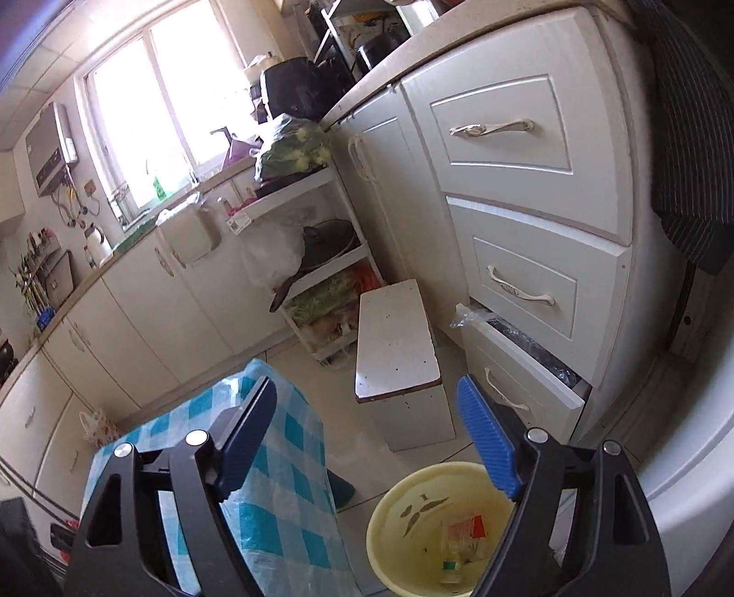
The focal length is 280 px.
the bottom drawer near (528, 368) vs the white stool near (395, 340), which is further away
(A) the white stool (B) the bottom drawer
(A)
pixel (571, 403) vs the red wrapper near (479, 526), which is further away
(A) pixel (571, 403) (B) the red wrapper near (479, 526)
(B)
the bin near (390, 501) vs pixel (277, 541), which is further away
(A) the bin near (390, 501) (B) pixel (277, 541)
(A)
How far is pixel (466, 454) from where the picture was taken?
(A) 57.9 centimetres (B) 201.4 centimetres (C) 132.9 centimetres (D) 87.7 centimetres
(A)
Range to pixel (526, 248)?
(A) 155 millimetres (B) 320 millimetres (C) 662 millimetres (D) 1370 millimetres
(B)
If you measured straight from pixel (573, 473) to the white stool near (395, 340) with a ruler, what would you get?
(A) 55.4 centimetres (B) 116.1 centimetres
(A)
